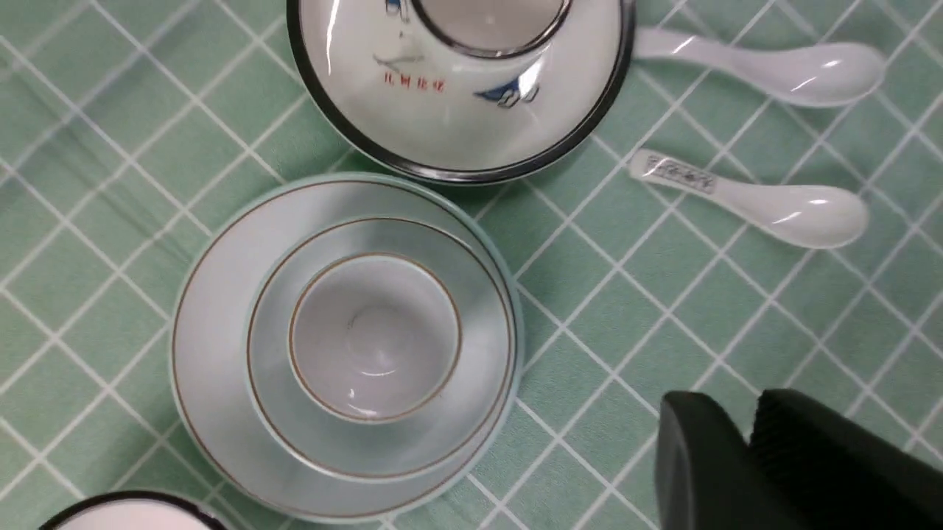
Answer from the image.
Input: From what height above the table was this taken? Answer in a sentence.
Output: It's 37.0cm up.
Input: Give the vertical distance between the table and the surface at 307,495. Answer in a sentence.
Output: It's 1.7cm up.
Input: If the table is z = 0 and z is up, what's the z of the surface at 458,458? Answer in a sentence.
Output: It's 2.0cm up.
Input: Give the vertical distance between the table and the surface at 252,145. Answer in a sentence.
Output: It's 0.0cm up.
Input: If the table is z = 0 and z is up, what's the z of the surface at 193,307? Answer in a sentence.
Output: Its height is 1.9cm.
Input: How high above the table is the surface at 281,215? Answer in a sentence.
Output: It's 1.8cm up.
